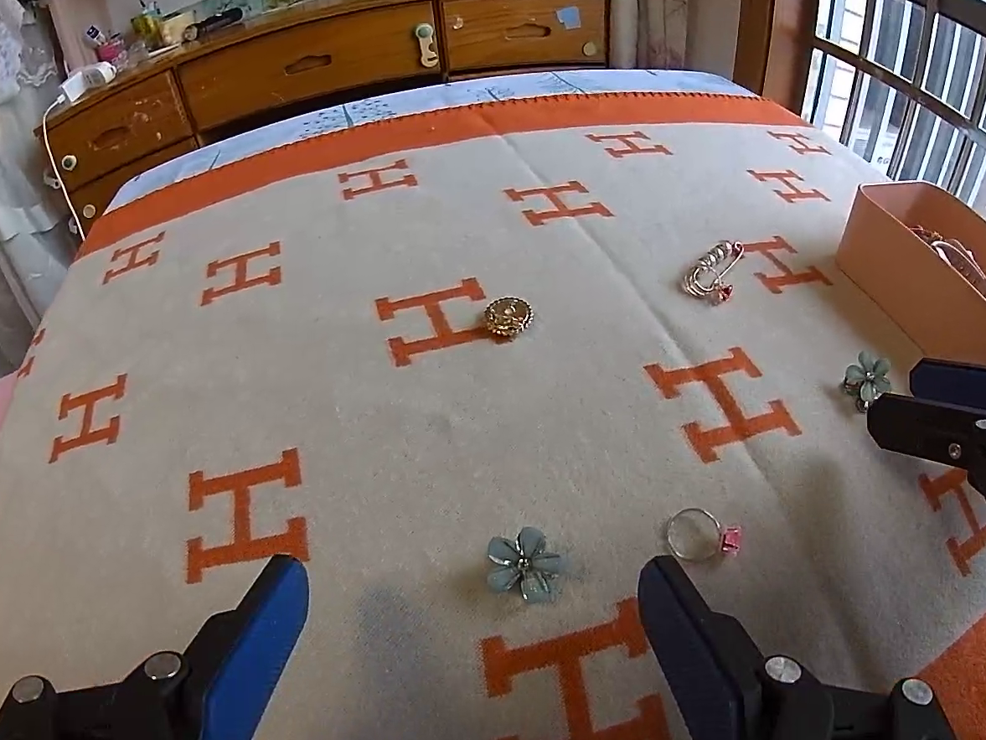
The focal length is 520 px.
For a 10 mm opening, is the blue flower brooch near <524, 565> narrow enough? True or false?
false

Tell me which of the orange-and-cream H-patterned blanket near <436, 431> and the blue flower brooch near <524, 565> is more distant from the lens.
the orange-and-cream H-patterned blanket

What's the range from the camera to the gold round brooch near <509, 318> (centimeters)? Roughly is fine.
20 cm

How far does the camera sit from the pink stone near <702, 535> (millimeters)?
142 mm

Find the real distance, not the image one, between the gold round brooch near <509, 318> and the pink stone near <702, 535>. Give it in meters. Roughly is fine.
0.11 m

